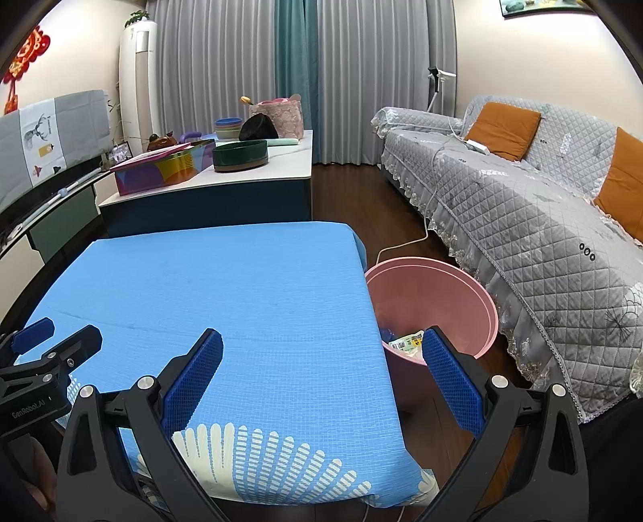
Could you tell me how far apart point (448,196) and point (226,370) really are (metres)? Reply in plain English. Answer: The distance is about 0.916 meters.
Could you tell me how far apart the pink bin at (450,297) and the blue-clothed table at (225,289) really are (metres)? Reply in plain English. Answer: The distance is about 0.415 meters.
Could you tell me how far apart point (346,163) and point (357,384) really are (metres)? Reply in plain English. Answer: The distance is about 2.303 meters.
Could you tell me how far apart point (345,461) and point (411,113) really are (metres)? Reply in plain English. Answer: The distance is about 1.949 meters.
